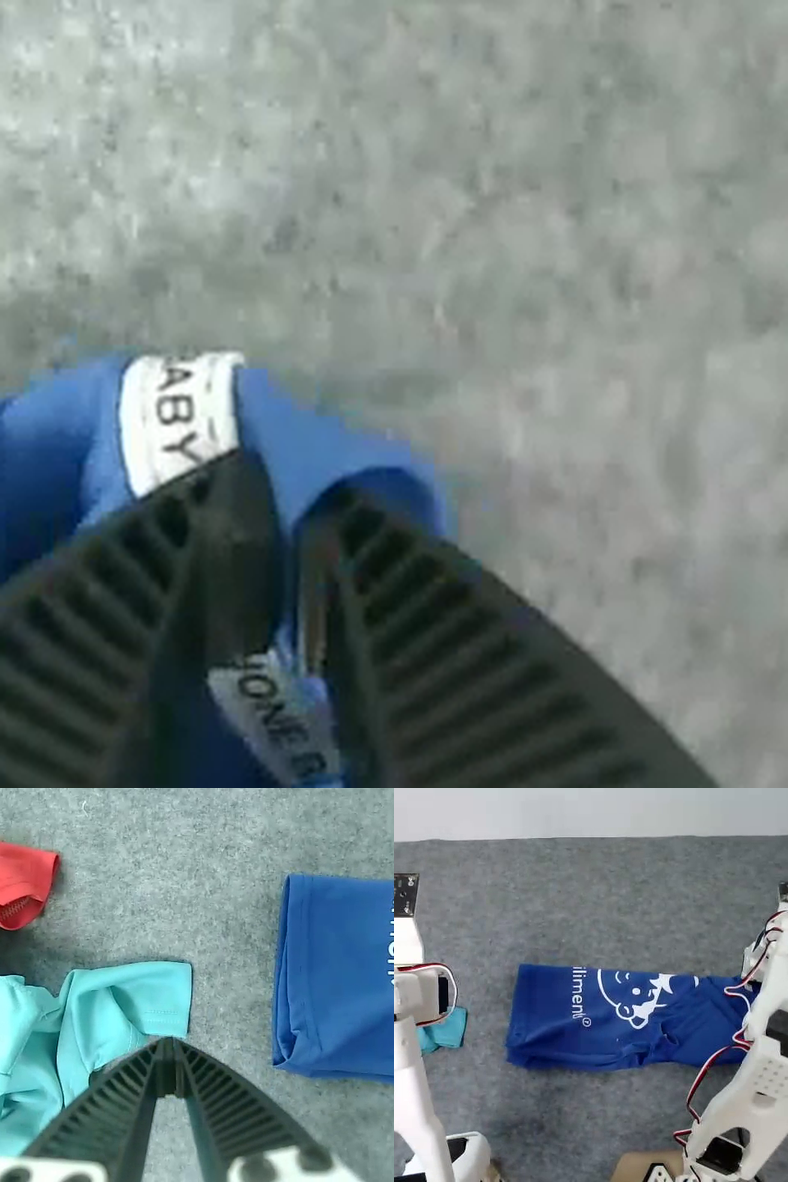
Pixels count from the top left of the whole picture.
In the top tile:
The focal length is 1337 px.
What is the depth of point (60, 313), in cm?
14.4
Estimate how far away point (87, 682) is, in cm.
9.8
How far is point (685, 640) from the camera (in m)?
0.154
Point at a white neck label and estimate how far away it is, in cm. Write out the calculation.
Location: (177, 424)
Edge pixels: (120, 424), (236, 424)
Apparent size = 236 - 120 = 116 px
Real size ≈ 1.2 cm
Distance from the camera = focal length * real size / apparent size = 1337 * 1.2 / 116 = 13.8 cm
